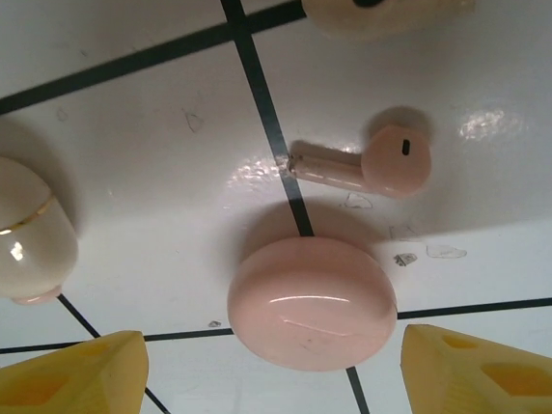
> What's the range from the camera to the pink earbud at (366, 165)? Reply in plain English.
In camera coordinates, the pink earbud at (366, 165) has a depth of 3.4 inches.
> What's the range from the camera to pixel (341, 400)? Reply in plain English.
In camera coordinates, pixel (341, 400) has a depth of 6.6 inches.
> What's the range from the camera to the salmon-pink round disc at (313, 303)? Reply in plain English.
In camera coordinates, the salmon-pink round disc at (313, 303) has a depth of 4.0 inches.
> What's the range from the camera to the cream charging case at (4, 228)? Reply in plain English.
In camera coordinates, the cream charging case at (4, 228) has a depth of 3.8 inches.
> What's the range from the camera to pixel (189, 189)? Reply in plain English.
In camera coordinates, pixel (189, 189) has a depth of 4.2 inches.
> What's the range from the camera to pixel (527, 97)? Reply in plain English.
In camera coordinates, pixel (527, 97) has a depth of 3.3 inches.
